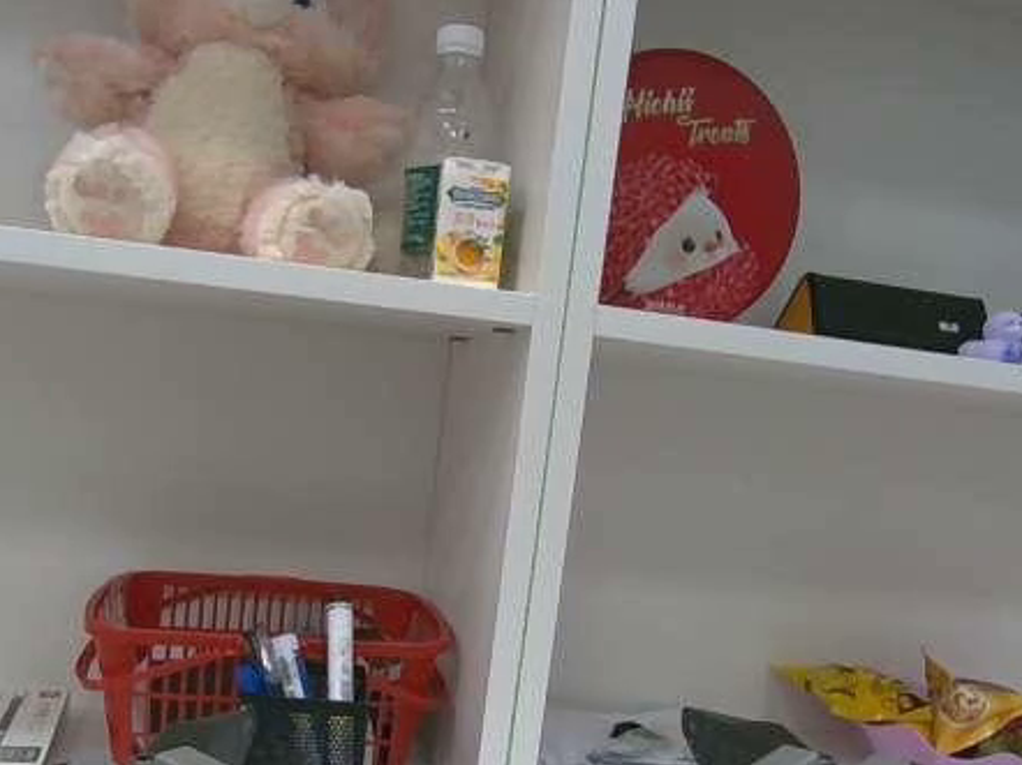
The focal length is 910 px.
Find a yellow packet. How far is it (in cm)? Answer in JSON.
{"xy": [974, 708], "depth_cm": 72.0}
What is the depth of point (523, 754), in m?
0.559
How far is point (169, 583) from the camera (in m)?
0.728
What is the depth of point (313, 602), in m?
0.755
